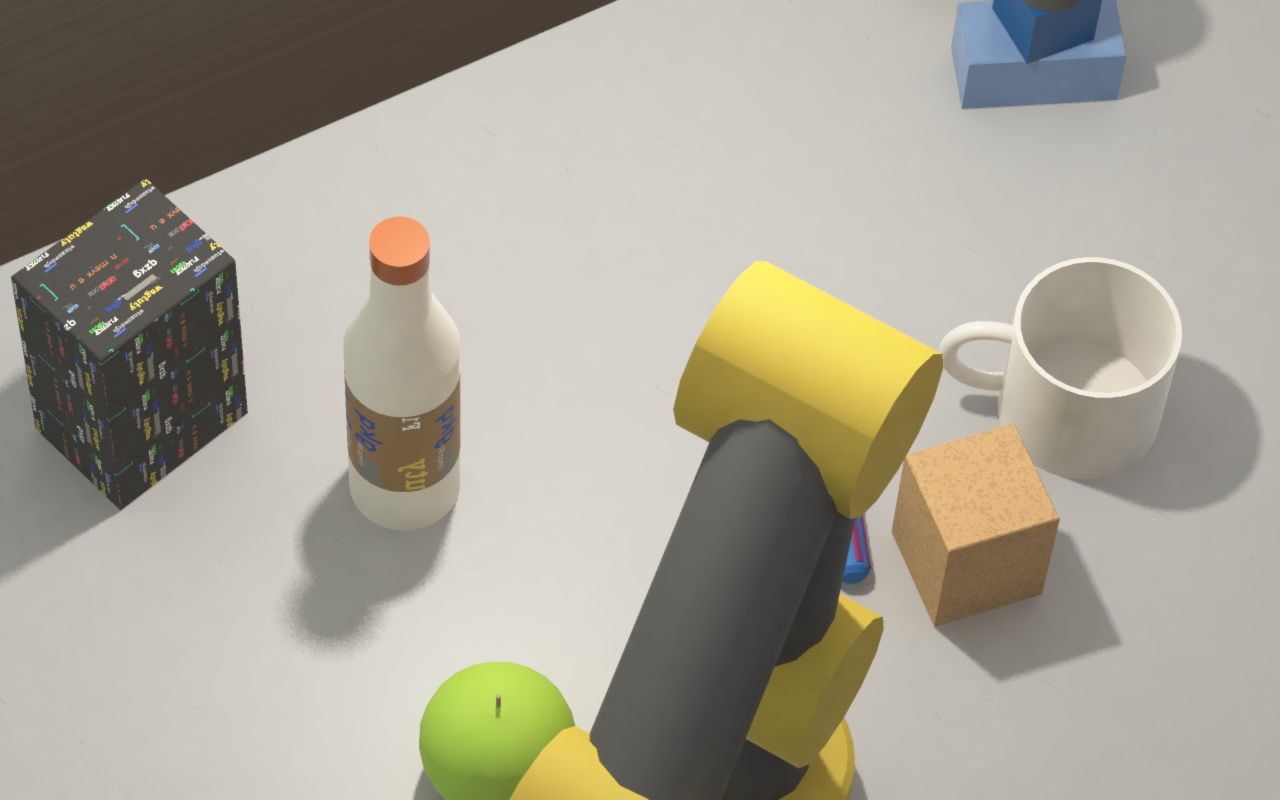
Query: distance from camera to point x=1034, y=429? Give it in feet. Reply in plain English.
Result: Point x=1034, y=429 has a depth from the camera of 7.4 ft.
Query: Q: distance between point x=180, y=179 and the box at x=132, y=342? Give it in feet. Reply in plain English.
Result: The 3D distance between point x=180, y=179 and the box at x=132, y=342 comes to 2.6 ft.
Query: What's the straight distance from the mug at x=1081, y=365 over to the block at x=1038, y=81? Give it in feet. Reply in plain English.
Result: In the real scene, the mug at x=1081, y=365 and the block at x=1038, y=81 are separated by 0.6 ft, point to point.
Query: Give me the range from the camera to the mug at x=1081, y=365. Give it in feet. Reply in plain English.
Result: From the lens, the mug at x=1081, y=365 is about 7.6 ft away.
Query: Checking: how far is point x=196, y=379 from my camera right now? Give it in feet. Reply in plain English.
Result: The distance from the camera to point x=196, y=379 is 7.2 ft.
